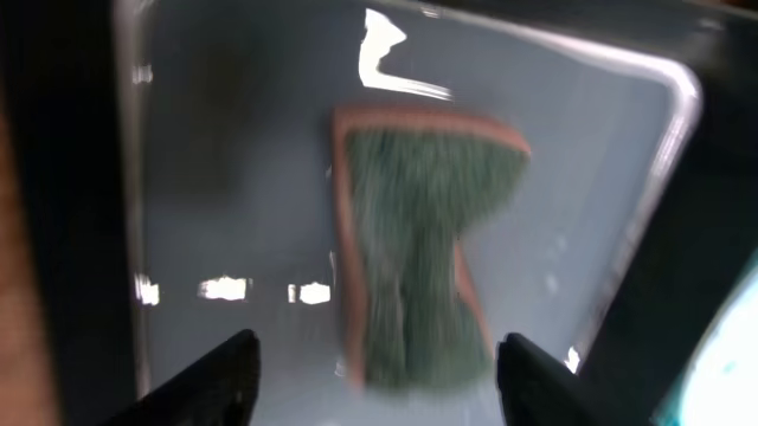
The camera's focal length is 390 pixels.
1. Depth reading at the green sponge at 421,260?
about 13 centimeters
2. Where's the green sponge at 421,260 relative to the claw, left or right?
right
